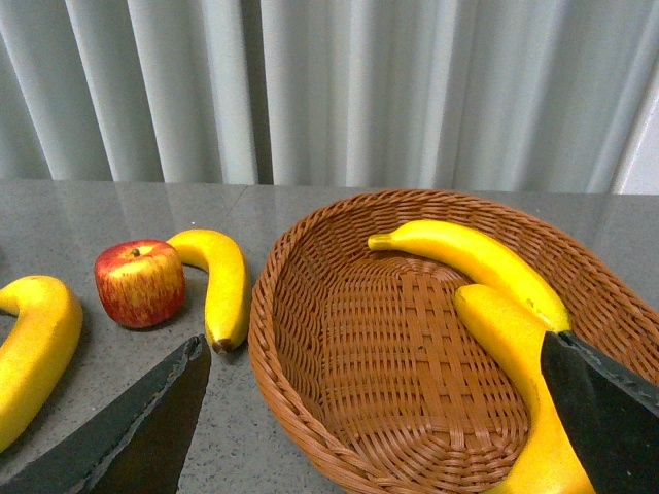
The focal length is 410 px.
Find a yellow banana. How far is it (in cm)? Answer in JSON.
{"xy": [463, 247], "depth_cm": 37.3}
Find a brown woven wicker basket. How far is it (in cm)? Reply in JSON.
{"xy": [372, 373], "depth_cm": 28.9}
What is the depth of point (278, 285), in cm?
29.6
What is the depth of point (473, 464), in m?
0.233
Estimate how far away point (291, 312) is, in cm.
30.3
